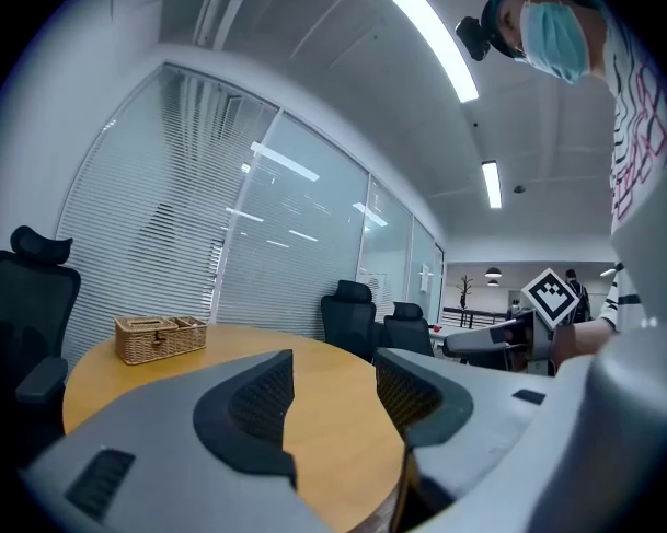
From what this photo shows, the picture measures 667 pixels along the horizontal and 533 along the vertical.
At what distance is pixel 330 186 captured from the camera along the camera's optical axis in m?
1.378

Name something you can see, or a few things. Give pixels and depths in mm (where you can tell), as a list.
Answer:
- basket (160, 336)
- tabletop (317, 418): 300 mm

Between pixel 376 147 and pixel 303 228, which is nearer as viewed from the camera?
pixel 303 228

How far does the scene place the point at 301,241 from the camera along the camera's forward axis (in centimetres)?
121.0

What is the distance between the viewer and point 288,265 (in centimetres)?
114.6

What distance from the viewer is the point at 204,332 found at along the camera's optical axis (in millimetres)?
515

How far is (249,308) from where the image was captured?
0.969 meters

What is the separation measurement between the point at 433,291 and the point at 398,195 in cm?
221.3

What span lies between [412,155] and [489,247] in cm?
291.6

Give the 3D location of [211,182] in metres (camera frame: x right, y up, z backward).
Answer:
(-0.733, 0.509, -0.813)

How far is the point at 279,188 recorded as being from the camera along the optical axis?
1093mm

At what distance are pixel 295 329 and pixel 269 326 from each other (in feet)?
0.650

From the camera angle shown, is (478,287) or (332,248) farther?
(478,287)

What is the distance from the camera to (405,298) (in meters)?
2.238

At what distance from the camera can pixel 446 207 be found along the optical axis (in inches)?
132.18

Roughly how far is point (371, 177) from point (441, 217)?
2.843m

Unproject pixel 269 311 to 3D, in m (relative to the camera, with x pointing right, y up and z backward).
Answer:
(-0.428, -0.301, -1.054)

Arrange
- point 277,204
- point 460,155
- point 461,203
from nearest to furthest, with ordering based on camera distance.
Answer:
point 277,204 < point 460,155 < point 461,203
